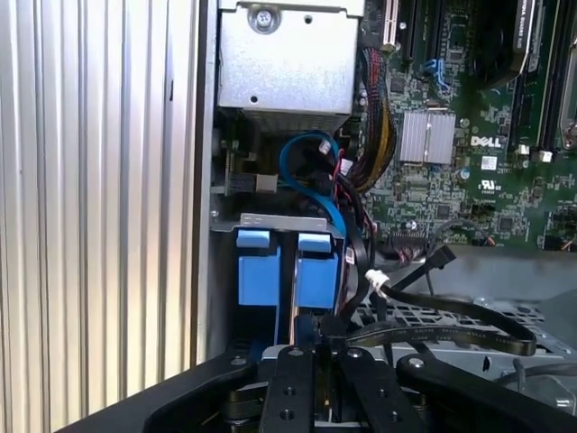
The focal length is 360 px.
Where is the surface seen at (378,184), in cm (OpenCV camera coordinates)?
(7.8, -3.1, 31.3)

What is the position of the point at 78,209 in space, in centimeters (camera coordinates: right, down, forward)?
(-19.9, -1.0, 33.4)

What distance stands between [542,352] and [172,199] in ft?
1.06

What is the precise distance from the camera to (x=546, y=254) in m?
0.33

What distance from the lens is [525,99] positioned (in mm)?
290

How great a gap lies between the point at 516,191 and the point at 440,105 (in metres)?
0.10

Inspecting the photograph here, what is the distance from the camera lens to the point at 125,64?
32.0 centimetres

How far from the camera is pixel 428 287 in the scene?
1.091 ft

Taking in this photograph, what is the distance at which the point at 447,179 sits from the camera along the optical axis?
0.31 metres

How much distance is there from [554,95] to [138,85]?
356mm

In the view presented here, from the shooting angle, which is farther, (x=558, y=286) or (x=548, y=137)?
(x=558, y=286)

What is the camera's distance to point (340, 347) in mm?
131

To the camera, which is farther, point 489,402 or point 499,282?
point 499,282

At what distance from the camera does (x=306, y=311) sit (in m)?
0.19

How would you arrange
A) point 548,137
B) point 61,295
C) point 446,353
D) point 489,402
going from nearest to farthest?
point 489,402 → point 446,353 → point 548,137 → point 61,295

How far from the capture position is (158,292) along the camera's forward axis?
34.5 centimetres

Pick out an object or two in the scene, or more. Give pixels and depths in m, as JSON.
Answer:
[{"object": "blue-framed disk", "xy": [315, 280], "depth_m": 0.185}]
